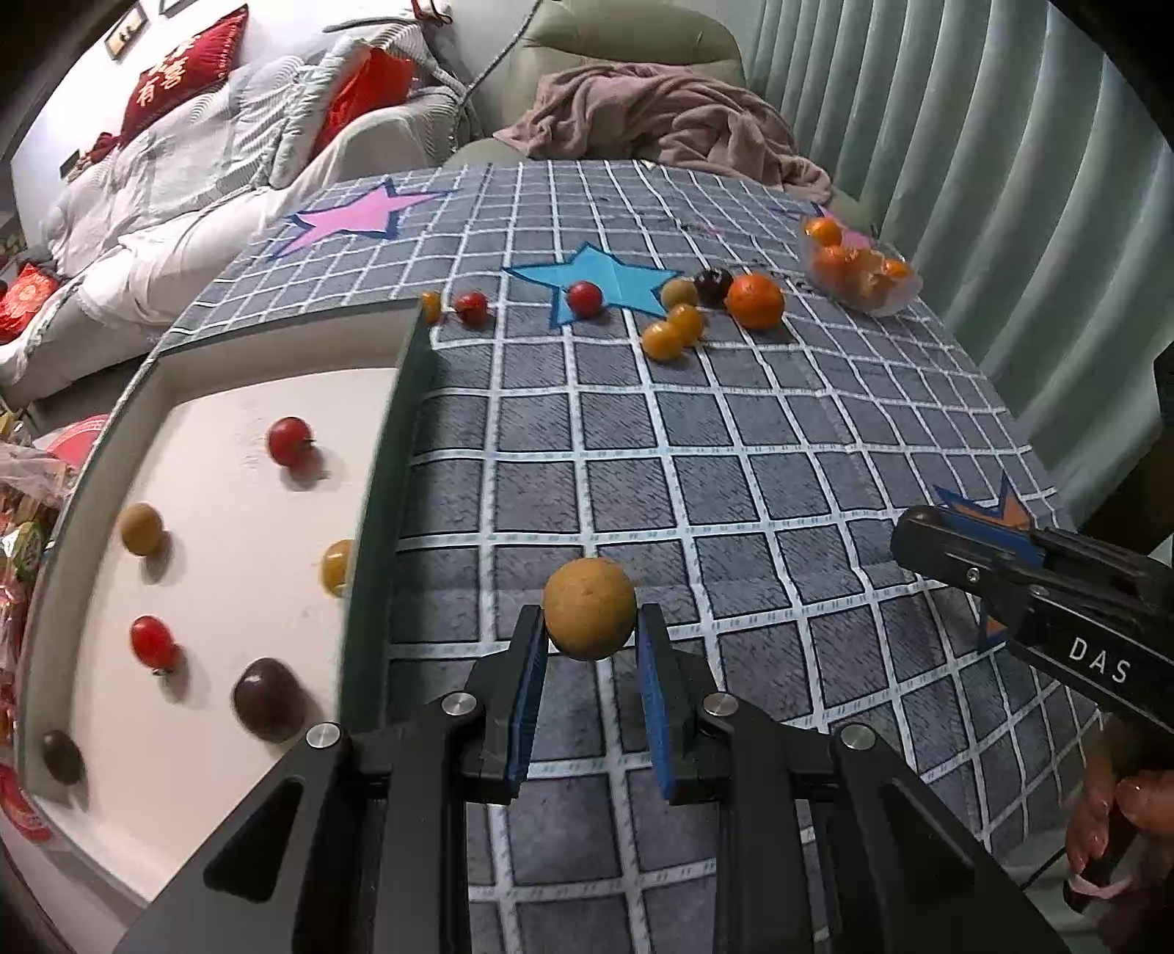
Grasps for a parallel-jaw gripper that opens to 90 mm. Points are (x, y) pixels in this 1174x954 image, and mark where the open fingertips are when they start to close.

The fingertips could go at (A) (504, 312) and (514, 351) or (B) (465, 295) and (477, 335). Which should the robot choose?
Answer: B

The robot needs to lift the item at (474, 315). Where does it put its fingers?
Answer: [[445, 318], [498, 312]]

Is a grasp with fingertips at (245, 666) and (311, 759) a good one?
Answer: Yes

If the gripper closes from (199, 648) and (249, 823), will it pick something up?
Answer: No

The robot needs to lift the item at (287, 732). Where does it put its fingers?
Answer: [[268, 772], [296, 637]]

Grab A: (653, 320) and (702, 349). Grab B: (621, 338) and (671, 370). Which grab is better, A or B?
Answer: A

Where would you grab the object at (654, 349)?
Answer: [[630, 317], [723, 360]]

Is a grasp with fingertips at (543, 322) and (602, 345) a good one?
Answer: No

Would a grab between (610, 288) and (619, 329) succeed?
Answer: No

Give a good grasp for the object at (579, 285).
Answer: [[550, 295], [617, 316]]

